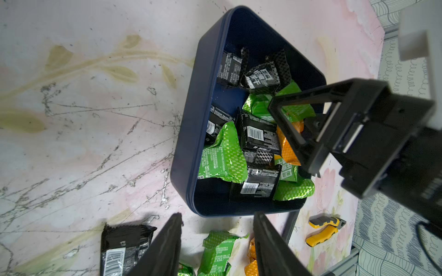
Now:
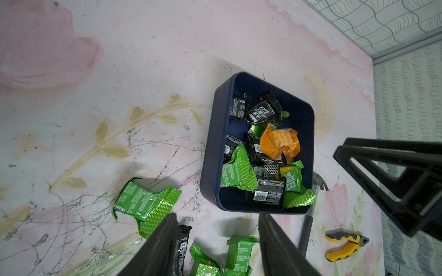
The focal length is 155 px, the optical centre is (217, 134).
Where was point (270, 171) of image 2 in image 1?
[264, 157]
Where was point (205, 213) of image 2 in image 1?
[177, 208]
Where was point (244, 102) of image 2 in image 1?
[240, 61]
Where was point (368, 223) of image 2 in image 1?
[347, 205]
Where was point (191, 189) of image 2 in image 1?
[158, 179]
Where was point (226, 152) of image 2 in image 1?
[210, 131]
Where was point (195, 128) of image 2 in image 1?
[166, 93]
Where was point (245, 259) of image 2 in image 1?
[224, 258]
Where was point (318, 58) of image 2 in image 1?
[334, 18]
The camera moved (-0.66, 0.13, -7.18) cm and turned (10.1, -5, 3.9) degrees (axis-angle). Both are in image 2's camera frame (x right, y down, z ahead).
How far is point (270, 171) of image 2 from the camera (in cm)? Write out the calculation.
Same point in image 1: (264, 157)
Lens distortion: small
Corrected for the turn = (264, 157) rotated by (-10.1, 5, -3.9) degrees = (284, 183)
Shift in x = 284 − 270 = 14 px
Pixels from centre = 284 − 217 = 67 px
Depth = (focal length × move right − pixels from centre × move ahead) / shift = (155 × (-0.66) − 67 × (-7.18)) / 14 = (-102.3 − (-481.06)) / 14 = 378.76 / 14 = 27.1 cm
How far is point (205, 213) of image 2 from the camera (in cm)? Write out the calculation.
Same point in image 1: (177, 208)
Lens distortion: small, but non-square pixels can throw off triangulation
Depth ≈ 24.2 cm
